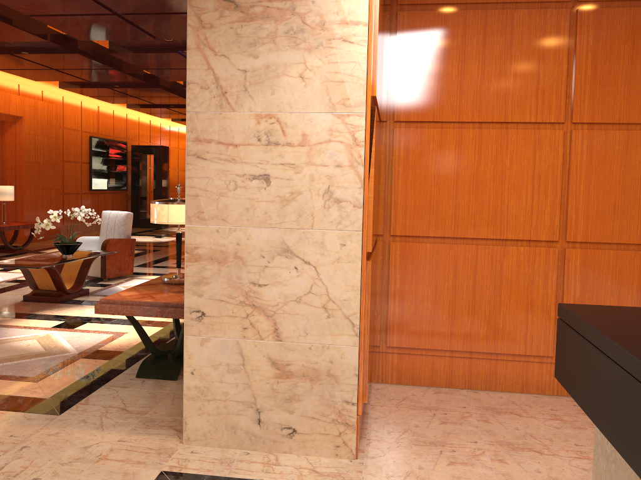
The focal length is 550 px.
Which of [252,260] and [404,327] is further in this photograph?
[404,327]

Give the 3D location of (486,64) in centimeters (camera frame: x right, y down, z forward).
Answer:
(112, -105, 377)

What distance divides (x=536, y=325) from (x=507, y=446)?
1.00 m

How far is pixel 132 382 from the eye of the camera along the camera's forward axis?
3.92 m

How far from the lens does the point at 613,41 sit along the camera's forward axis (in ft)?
12.0

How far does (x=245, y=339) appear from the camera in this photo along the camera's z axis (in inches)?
116

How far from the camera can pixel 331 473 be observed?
9.03 ft

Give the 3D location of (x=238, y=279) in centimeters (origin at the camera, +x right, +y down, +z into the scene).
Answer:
(-43, 32, 292)

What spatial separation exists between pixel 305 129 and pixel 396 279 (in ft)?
5.06

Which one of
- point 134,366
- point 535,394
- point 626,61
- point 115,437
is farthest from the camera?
point 134,366

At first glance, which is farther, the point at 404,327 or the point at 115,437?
the point at 404,327

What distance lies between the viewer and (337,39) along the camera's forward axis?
2786mm

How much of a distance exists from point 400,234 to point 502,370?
3.90ft

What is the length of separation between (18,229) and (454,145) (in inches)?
369

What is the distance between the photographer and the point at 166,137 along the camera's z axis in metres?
19.7

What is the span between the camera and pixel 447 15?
3.79 meters

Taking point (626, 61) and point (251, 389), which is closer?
point (251, 389)

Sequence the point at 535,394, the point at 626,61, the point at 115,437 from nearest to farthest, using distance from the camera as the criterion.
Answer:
the point at 115,437 → the point at 626,61 → the point at 535,394

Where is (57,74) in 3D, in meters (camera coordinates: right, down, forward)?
(-4.67, -2.55, 9.87)

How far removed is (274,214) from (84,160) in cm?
1314

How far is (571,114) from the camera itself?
3.73 metres

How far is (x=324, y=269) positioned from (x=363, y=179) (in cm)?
51

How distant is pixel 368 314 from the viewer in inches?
114
